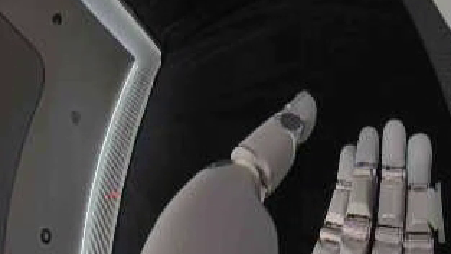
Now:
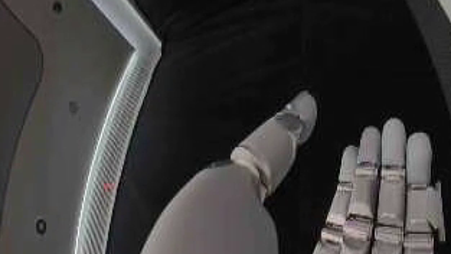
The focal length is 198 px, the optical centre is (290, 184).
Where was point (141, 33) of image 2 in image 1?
[141, 43]
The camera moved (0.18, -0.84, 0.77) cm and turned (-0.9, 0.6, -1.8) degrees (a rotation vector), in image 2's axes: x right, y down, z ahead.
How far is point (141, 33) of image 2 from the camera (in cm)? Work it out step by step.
In image 1: (141, 43)
Lens distortion: too large to triangulate
Depth: about 100.4 cm
